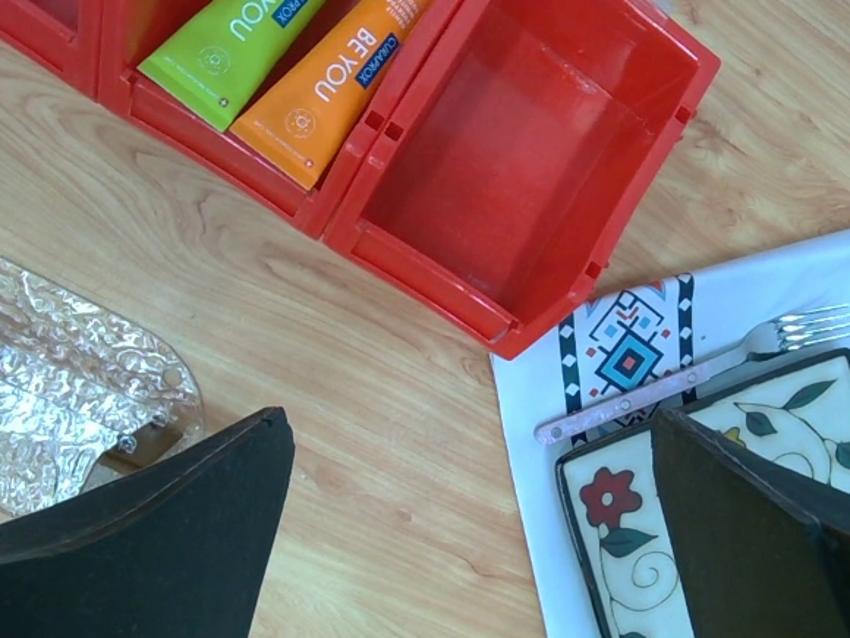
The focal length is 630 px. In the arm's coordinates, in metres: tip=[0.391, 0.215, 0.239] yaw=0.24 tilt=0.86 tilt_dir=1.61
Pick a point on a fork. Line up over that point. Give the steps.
Fork: at (696, 374)
Going straight down, the gripper lands at: (384, 364)
Offset right in the picture ≈ 0.193 m
Offset up in the picture ≈ -0.010 m
Picture right, in the arm's axes = (cos(yaw), sin(yaw)) = (cos(0.24), sin(0.24)) = (0.971, 0.238)
Picture up, in the arm's axes = (-sin(yaw), cos(yaw)) = (-0.238, 0.971)
Move = offset right × picture right + offset up × picture up = 0.193 × (0.971, 0.238) + (-0.010) × (-0.238, 0.971) = (0.190, 0.036) m
Target = tip + move = (0.391, 0.215) + (0.190, 0.036) = (0.581, 0.251) m
Length of the move = √(0.190² + 0.036²) = 0.193 m
Lined up before moving (within 0.02 m)? 0.193 ≥ 0.02, so no
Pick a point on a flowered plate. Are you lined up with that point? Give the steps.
Flowered plate: at (644, 572)
Going straight down, the gripper lands at: (384, 364)
Offset right in the picture ≈ 0.158 m
Offset up in the picture ≈ -0.133 m
Picture right, in the arm's axes = (cos(yaw), sin(yaw)) = (cos(0.24), sin(0.24)) = (0.971, 0.238)
Picture up, in the arm's axes = (-sin(yaw), cos(yaw)) = (-0.238, 0.971)
Move = offset right × picture right + offset up × picture up = 0.158 × (0.971, 0.238) + (-0.133) × (-0.238, 0.971) = (0.185, -0.092) m
Target = tip + move = (0.391, 0.215) + (0.185, -0.092) = (0.576, 0.123) m
Length of the move = √(0.185² + (-0.092)²) = 0.207 m
Lined up (within 0.02 m)? 0.207 ≥ 0.02, so no
